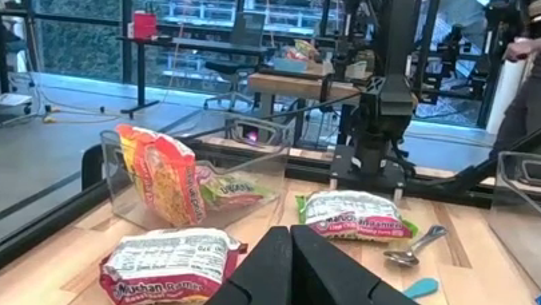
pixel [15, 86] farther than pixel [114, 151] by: 4.24 meters.
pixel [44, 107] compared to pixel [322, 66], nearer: Pixel [322, 66].
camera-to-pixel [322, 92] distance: 2.03 meters.
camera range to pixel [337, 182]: 0.74 meters.
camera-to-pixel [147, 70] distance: 4.82 meters.
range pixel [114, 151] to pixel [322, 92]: 1.59 meters.
